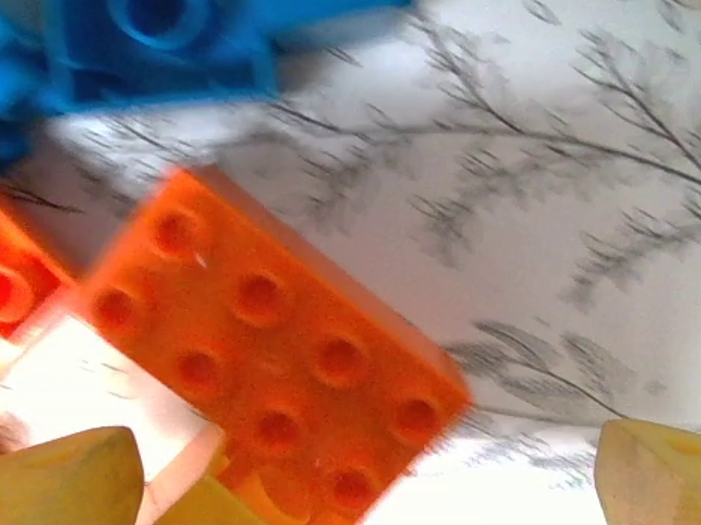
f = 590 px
In the comparison between the red-orange lego at column 276, row 349 and point column 123, row 382, the closer to the camera is the red-orange lego at column 276, row 349.
The real-world distance between the red-orange lego at column 276, row 349 and point column 295, row 114 is approximately 0.044 m.
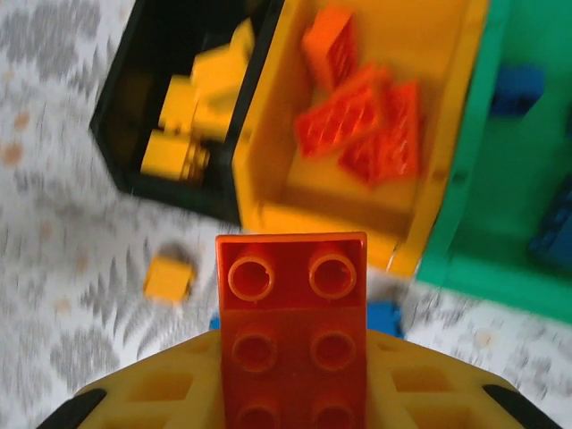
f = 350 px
In the comparison between the blue lego at column 517, row 89 and the red-orange lego at column 293, row 322, the closer to the camera is the red-orange lego.
The real-world distance between the blue lego at column 517, row 89 and the orange container at column 268, row 183 is approximately 0.172 m.
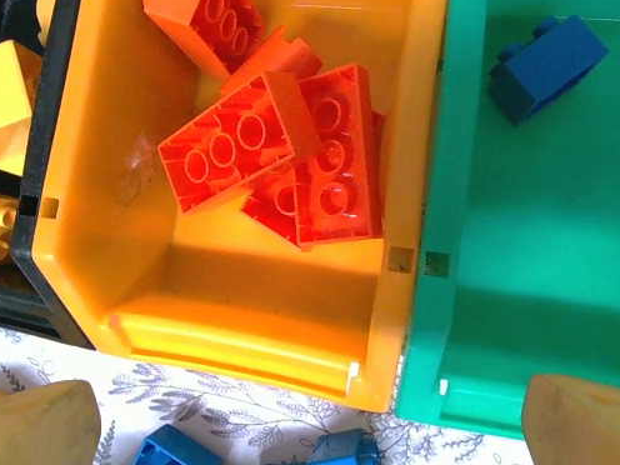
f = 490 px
In the comparison between the green bin at column 553, row 290 and point column 96, row 54, the closer to the camera is point column 96, row 54.
The real-world distance between the green bin at column 553, row 290 and point column 373, row 71 is approximately 0.120 m.
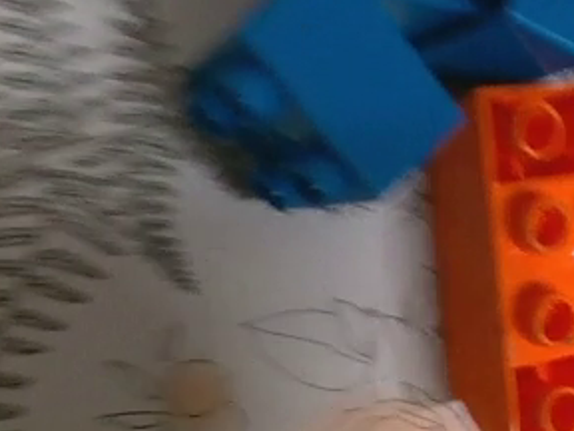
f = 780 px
In the comparison between point column 293, row 32 and point column 166, row 176, the closer to the camera is point column 293, row 32.
The real-world distance between point column 555, row 208 and point column 110, row 68 is approximately 0.078 m.
